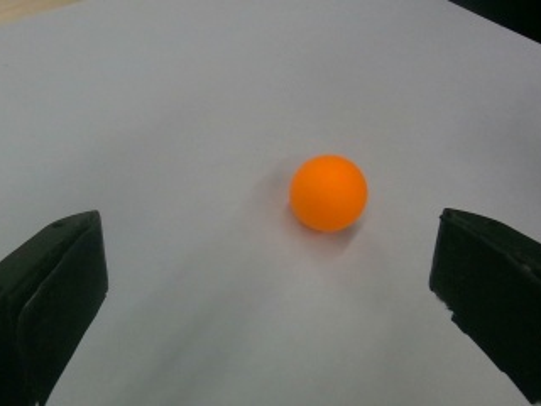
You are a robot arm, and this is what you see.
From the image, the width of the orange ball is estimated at 0.038 metres.
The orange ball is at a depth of 0.177 metres.
